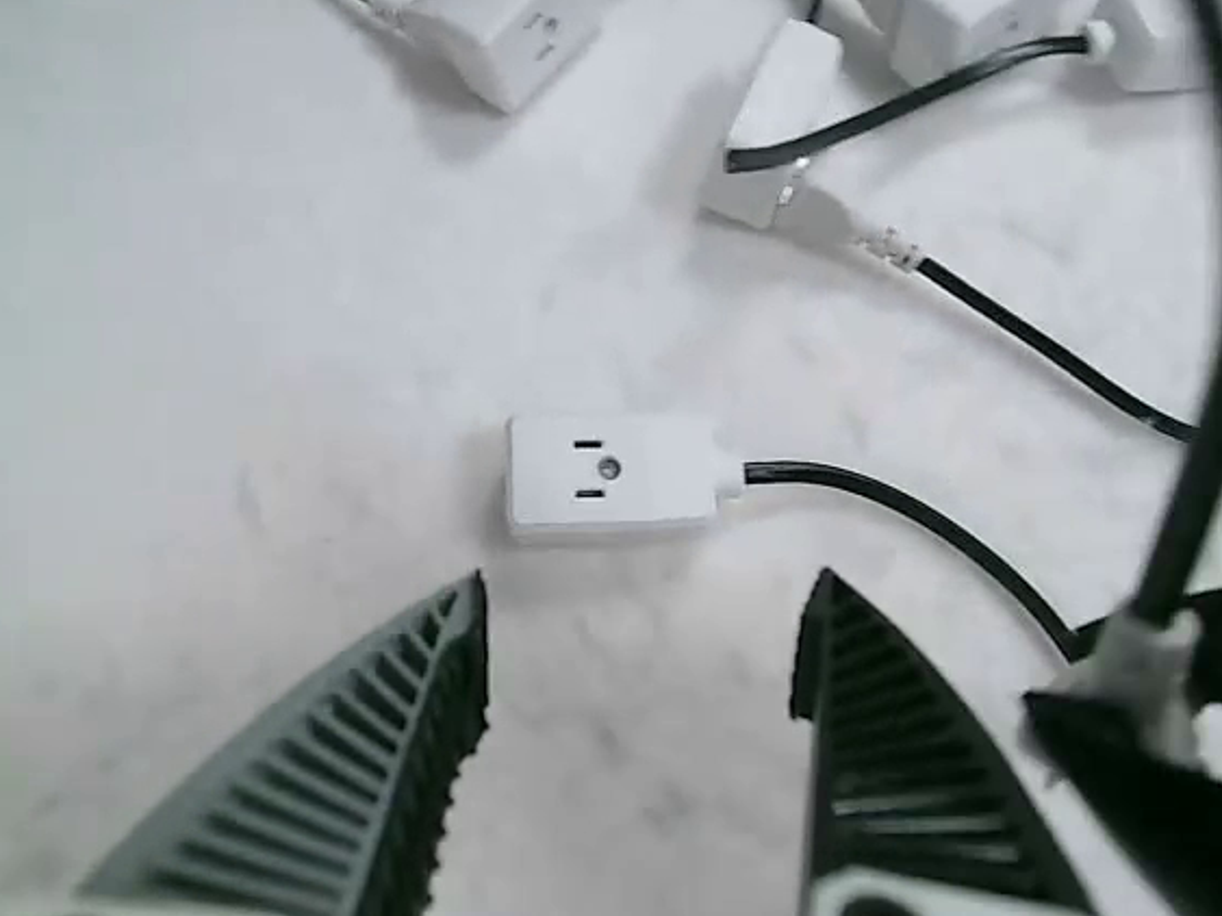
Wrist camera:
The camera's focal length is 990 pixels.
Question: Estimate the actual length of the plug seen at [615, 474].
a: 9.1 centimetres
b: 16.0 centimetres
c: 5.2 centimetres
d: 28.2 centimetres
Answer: c

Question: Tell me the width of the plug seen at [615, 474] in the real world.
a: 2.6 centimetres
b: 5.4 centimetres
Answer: a

